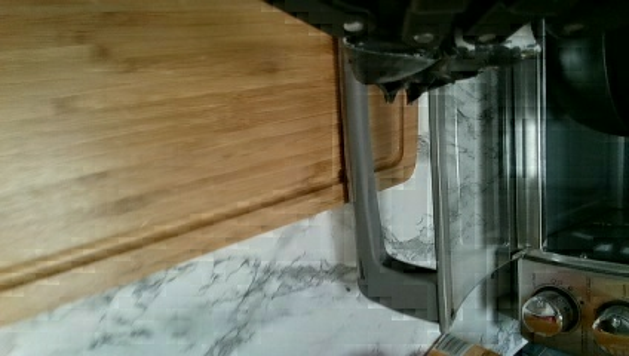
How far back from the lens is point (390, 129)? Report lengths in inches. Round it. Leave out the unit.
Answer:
13
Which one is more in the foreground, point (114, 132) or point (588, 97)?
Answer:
point (114, 132)
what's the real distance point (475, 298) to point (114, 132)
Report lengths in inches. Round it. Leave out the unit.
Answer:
14
